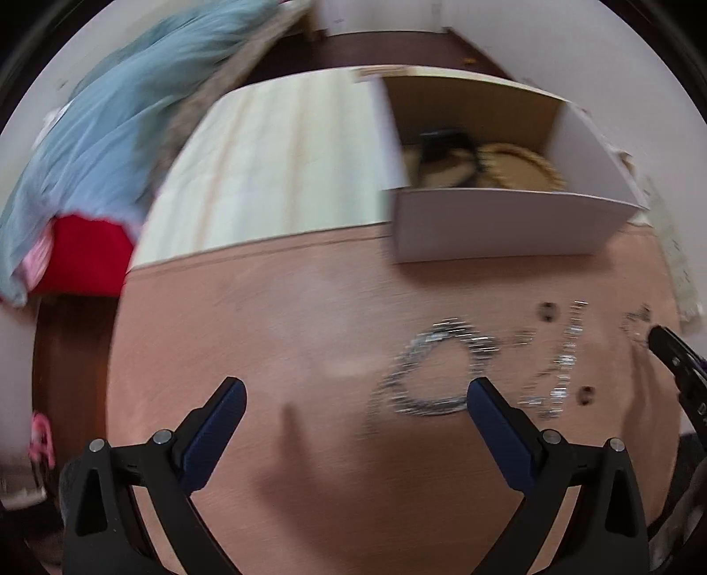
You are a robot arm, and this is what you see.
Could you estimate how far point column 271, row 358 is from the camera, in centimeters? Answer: Close to 15.7 cm.
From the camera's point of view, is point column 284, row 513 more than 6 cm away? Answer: Yep
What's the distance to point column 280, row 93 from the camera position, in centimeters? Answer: It's about 26.4 cm away.
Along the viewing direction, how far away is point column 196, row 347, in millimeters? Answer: About 164 mm from the camera.
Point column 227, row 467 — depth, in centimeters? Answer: Close to 13.5 cm.
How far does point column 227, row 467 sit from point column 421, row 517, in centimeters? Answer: They're about 12.3 cm apart.
